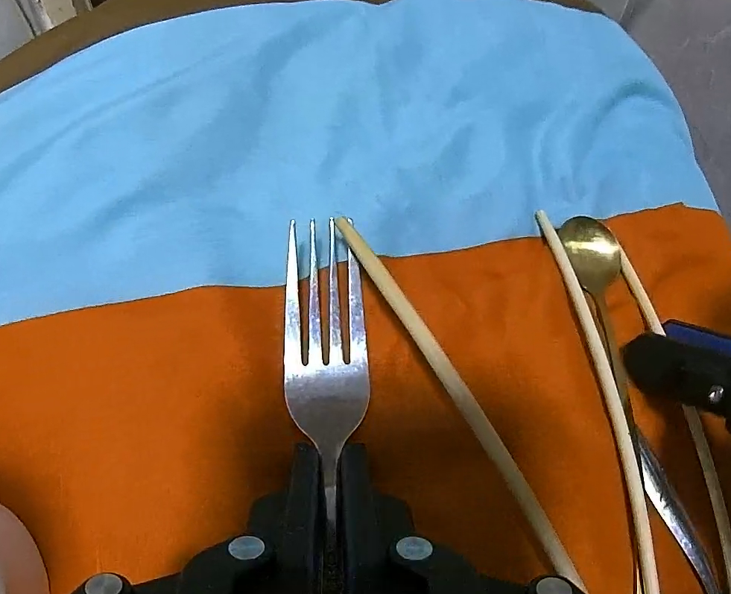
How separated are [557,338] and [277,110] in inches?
5.20

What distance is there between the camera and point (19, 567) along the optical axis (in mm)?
80

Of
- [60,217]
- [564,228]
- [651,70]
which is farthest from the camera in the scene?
[651,70]

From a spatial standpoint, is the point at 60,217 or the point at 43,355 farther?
the point at 60,217

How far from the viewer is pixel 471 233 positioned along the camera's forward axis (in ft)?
0.52

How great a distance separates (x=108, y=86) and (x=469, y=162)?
0.15m

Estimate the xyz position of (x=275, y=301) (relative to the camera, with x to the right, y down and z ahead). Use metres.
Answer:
(-0.028, 0.001, 0.139)

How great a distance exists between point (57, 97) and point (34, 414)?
0.14 metres

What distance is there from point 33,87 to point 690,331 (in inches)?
11.83

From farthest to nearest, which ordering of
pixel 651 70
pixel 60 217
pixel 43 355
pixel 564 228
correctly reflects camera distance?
pixel 651 70 → pixel 564 228 → pixel 60 217 → pixel 43 355

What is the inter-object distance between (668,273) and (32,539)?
24.7 cm

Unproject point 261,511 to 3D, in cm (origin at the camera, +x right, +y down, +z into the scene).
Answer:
(-2.2, 4.6, 8.9)

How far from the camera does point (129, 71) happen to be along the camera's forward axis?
16.5 centimetres

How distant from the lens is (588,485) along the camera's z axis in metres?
0.12

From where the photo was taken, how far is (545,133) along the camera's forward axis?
18.1 centimetres

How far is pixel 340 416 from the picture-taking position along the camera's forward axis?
12.0 cm

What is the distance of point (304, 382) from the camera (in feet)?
0.41

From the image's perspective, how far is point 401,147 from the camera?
0.552 feet

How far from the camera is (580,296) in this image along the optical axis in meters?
0.15

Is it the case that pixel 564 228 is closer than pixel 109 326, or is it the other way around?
pixel 109 326

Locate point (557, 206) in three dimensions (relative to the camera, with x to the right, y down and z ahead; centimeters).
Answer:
(7.6, -3.7, 16.8)
